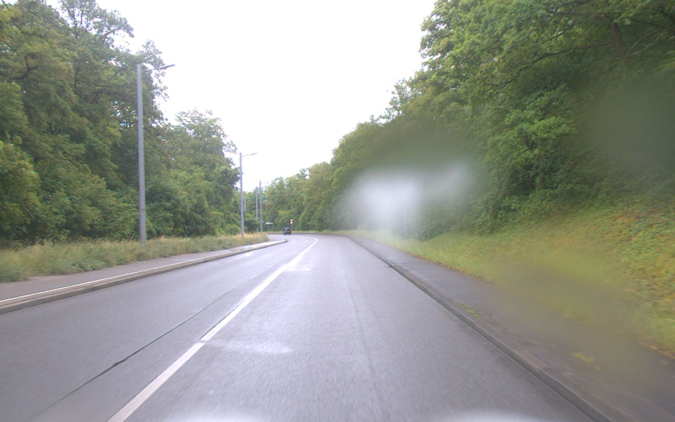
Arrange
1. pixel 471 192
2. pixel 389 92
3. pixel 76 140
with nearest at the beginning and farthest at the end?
pixel 471 192 → pixel 76 140 → pixel 389 92

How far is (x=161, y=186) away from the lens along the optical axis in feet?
149

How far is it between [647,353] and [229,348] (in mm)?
4716

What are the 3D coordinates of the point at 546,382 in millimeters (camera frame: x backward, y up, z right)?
(-6220, -1560, 1993)

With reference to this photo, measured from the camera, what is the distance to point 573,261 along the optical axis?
1664 cm

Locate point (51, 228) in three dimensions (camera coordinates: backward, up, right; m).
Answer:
(-29.32, -0.76, -12.68)

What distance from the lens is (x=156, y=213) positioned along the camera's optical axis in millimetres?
44841

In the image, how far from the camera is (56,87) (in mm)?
36728

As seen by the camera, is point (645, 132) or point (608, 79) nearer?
point (645, 132)

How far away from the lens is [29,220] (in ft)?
84.5

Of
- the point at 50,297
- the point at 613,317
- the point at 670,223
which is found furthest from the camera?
the point at 670,223

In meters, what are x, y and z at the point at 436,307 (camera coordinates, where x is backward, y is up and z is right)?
(-11.66, -1.63, 1.77)

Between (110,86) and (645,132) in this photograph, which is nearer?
(645,132)

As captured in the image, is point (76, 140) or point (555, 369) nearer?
point (555, 369)

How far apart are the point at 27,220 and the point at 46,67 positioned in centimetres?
675

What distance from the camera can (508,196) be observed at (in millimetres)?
27502

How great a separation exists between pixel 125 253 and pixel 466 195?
16920 mm

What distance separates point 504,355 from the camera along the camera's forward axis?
749 cm

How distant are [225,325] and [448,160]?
2928cm

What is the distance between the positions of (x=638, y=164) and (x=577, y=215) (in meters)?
2.92

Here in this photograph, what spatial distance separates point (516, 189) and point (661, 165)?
892cm

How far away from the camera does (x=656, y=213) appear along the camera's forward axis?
17032mm

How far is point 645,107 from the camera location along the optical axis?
22261mm
